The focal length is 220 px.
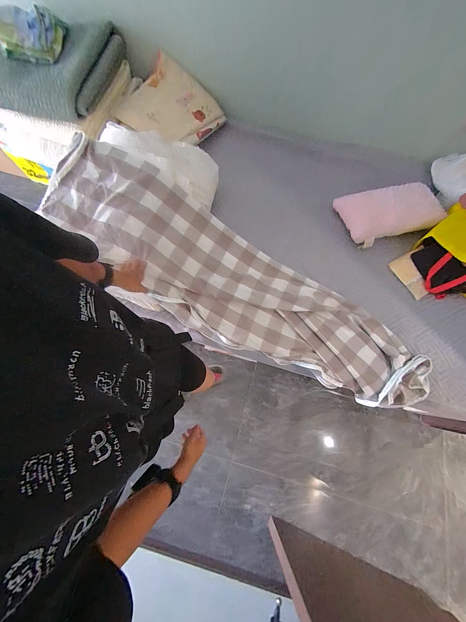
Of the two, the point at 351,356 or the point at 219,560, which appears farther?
the point at 219,560

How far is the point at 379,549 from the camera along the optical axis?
112.5 centimetres

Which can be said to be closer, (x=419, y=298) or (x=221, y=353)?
(x=419, y=298)

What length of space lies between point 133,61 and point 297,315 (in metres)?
1.590

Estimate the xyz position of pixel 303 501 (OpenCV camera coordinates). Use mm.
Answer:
(387, 1037, 1176)

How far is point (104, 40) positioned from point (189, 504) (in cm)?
222.0

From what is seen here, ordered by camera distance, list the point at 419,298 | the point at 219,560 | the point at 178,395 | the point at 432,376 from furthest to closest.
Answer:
the point at 219,560 > the point at 419,298 > the point at 432,376 > the point at 178,395

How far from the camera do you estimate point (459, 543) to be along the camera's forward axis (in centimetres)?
111.8

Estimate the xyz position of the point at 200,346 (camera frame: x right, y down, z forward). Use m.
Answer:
(-0.208, 0.229, 1.381)

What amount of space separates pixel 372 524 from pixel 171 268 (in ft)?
5.450

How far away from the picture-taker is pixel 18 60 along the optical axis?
35.59 inches

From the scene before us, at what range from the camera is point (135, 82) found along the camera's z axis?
1148mm

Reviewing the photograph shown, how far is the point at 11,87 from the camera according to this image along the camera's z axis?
3.058 feet

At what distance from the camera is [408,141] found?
1.014m

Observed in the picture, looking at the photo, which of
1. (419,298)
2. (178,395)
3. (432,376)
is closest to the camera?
(178,395)

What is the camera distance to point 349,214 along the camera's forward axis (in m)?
1.017

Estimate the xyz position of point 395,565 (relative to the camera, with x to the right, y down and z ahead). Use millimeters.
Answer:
(831, 1305, 1105)

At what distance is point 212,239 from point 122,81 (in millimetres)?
1094

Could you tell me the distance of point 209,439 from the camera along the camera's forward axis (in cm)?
123.7

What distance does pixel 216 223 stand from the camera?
2.923 ft

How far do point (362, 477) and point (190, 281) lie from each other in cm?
142.8

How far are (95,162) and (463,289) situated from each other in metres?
1.489

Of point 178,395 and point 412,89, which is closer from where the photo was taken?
point 178,395
